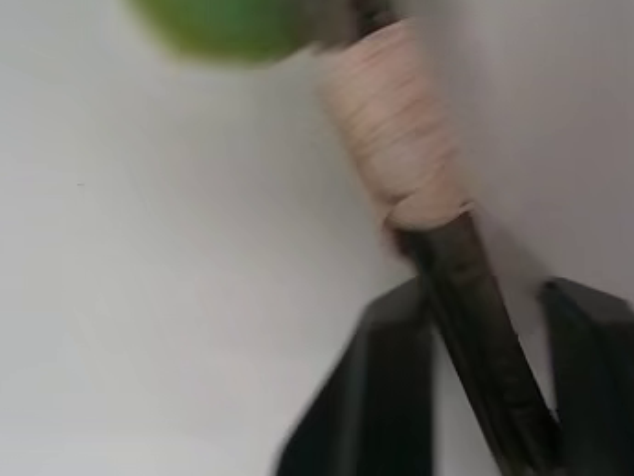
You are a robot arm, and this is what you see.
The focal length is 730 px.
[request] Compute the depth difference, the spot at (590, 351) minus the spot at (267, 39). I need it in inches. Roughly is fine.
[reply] -1 inch
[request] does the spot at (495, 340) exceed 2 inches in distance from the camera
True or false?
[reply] true
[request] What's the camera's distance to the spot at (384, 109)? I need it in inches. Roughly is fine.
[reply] 4 inches
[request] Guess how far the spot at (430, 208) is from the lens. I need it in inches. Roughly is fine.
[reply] 4 inches
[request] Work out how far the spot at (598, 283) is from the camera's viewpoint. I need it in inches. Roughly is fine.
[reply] 4 inches
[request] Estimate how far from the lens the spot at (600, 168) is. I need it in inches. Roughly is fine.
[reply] 4 inches
